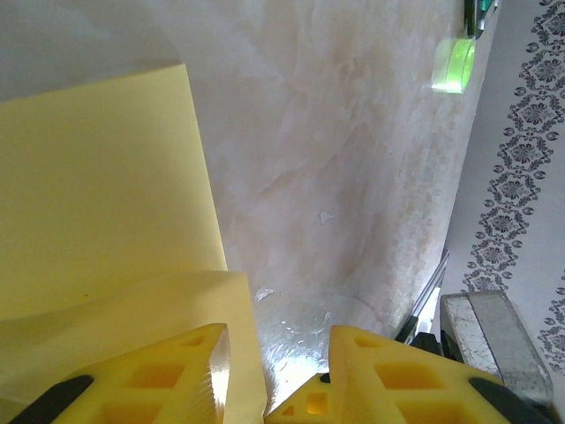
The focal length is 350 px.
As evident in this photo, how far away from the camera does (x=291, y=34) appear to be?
0.117 meters

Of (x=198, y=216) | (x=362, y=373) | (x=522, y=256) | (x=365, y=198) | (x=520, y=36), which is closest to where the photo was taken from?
(x=362, y=373)

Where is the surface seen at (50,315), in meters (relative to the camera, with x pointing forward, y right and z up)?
(0.074, -0.049, -0.022)

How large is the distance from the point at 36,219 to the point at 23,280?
1.3 centimetres

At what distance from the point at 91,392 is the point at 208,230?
5.6 centimetres

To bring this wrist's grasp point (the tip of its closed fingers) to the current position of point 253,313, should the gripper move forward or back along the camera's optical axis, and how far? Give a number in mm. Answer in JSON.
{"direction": "forward", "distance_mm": 49}

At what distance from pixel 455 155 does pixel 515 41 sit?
21.6 centimetres

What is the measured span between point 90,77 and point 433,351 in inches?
7.52

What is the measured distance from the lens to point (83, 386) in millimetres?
61

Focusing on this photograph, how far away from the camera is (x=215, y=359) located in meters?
0.077

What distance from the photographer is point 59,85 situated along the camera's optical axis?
6.5 centimetres

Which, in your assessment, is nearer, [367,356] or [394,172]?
[367,356]

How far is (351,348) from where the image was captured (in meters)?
0.076

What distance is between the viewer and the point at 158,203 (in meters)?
0.090

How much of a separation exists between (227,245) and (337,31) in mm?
97

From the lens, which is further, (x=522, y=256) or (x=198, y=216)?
(x=522, y=256)

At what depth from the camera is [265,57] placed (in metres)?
0.109

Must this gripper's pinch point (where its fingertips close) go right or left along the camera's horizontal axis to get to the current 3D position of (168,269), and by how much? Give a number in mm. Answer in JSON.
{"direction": "left", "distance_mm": 31}

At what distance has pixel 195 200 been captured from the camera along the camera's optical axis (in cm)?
10.1

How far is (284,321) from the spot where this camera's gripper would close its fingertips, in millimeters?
76

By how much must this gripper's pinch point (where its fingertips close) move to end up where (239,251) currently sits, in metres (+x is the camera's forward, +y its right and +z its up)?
(0.030, -0.014, 0.021)

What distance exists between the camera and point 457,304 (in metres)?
0.139

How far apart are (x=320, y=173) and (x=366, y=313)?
169 mm

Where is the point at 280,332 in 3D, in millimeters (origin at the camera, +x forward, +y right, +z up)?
(167, 2, -56)

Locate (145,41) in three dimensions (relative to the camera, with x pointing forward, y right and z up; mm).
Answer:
(76, -29, 39)

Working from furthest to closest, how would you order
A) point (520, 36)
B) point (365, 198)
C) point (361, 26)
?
point (520, 36) → point (365, 198) → point (361, 26)
